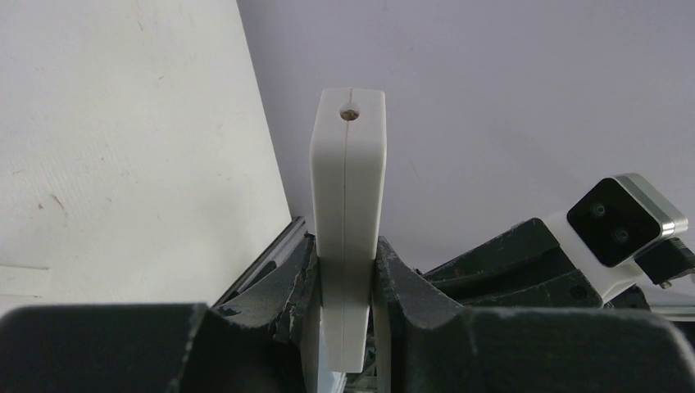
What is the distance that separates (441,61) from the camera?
0.71m

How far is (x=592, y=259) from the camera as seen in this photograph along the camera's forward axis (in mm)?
211

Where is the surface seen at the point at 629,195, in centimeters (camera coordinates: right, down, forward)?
(15.4, -0.2, 19.6)

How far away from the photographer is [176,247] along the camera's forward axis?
0.49 metres

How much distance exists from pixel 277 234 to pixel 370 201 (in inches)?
27.85

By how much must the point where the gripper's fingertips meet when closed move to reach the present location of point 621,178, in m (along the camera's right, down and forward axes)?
(0.158, -0.031, 0.055)

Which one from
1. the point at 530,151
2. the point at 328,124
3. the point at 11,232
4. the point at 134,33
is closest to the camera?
the point at 328,124

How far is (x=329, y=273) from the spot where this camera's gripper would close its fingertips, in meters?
0.03

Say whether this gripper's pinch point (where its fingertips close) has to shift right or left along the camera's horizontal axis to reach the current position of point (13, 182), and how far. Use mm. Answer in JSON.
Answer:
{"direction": "left", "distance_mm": 301}

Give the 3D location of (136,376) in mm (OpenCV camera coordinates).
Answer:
(-19, 15, 30)

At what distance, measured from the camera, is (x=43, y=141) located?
13.35 inches

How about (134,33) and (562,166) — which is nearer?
(134,33)

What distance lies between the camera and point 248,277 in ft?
2.13

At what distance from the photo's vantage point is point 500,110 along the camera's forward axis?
72.1 centimetres

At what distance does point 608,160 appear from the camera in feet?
2.35

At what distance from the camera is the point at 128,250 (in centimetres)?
41.8

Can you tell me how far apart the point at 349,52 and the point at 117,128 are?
47.1cm

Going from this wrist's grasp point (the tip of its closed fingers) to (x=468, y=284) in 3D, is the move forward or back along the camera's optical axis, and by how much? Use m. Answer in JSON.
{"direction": "forward", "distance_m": 0.046}

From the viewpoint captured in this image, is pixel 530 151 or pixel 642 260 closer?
pixel 642 260

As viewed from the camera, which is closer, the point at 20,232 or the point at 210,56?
the point at 20,232

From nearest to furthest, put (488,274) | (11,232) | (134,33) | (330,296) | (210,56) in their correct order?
(330,296) → (488,274) → (11,232) → (134,33) → (210,56)

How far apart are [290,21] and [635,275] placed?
72.8 centimetres

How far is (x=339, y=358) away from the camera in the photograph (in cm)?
15.6

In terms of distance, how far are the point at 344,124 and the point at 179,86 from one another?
526mm

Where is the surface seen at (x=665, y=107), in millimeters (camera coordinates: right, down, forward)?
(589, -173, 663)

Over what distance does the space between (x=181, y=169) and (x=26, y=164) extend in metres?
0.20

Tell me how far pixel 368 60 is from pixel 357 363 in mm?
680
